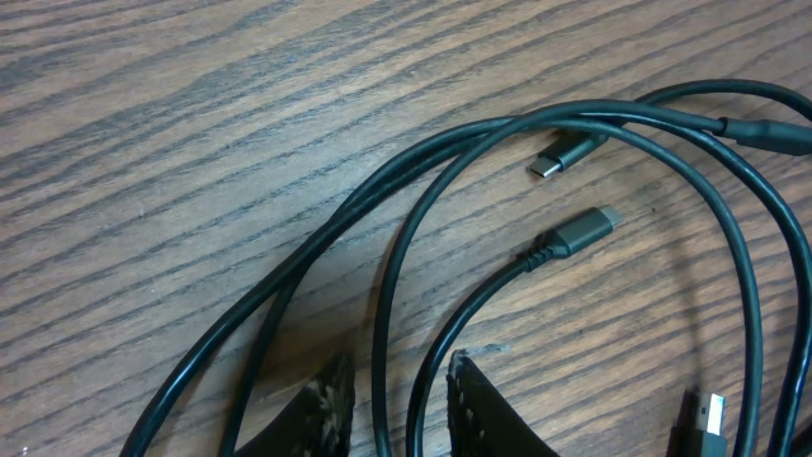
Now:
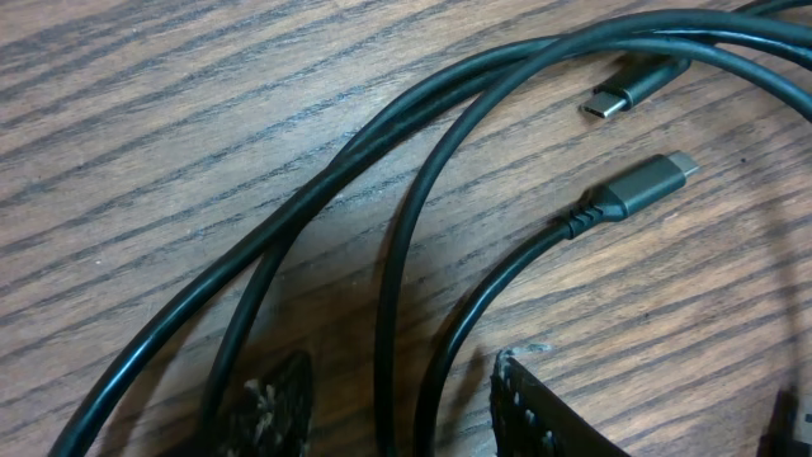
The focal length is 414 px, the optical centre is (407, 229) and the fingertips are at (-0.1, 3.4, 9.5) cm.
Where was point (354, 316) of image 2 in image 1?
[351, 332]
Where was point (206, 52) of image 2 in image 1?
[239, 128]
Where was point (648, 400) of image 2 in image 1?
[583, 399]
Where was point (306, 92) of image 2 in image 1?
[315, 158]
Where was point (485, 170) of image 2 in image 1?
[453, 218]
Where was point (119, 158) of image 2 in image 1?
[171, 209]
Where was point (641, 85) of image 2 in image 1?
[571, 153]
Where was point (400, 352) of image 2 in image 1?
[389, 360]
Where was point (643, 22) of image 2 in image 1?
[570, 109]
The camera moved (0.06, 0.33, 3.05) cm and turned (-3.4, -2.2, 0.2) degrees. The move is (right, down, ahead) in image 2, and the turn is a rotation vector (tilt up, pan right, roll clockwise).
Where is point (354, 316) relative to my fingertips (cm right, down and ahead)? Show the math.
In image 1: (351, 332)
Lens distortion: small
With the camera's turn undone = (351, 332) rotated by (3.4, 2.2, -0.2) degrees = (368, 306)
Parallax in x = 368 - 354 = 14 px
Pixels from centre = 368 - 407 = -39 px
Depth = (focal length * move right - pixels from centre * move ahead) / parallax = (414 * 0.06 - (-39) * 3.05) / 14 = (24.84 - (-118.95)) / 14 = 143.79 / 14 = 10.3 cm
Right of the camera = (x - centre x) * depth / focal length = (354 - 407) * 10.3 / 414 = -1.3 cm
Down from the camera = (y - centre y) * depth / focal length = (316 - 229) * 10.3 / 414 = 2.2 cm
From the fingertips = (right, down, depth) - fingertips = (-1.3, 2.2, 10.3) - (-0.1, 3.4, 9.5) = (-1.2, -1.2, 0.8) cm
Between the fingers? maybe
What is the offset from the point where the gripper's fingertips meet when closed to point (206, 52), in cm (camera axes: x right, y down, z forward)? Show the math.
In image 1: (239, 128)
Lens distortion: small
With the camera's turn undone = (239, 128) rotated by (3.4, 2.2, -0.2) degrees = (254, 104)
Parallax in y = 104 - 52 = 52 px
Pixels from centre = 104 - 229 = -125 px
Depth = (focal length * move down - pixels from centre * move ahead) / parallax = (414 * 0.33 - (-125) * 3.05) / 52 = (136.62 - (-381.25)) / 52 = 517.87 / 52 = 10.0 cm
Right of the camera = (x - centre x) * depth / focal length = (206 - 407) * 10.0 / 414 = -4.9 cm
Down from the camera = (y - centre y) * depth / focal length = (52 - 229) * 10.0 / 414 = -4.3 cm
From the fingertips = (right, down, depth) - fingertips = (-4.9, -4.3, 10.0) - (-0.1, 3.4, 9.5) = (-4.8, -7.7, 0.5) cm
Between the fingers? no
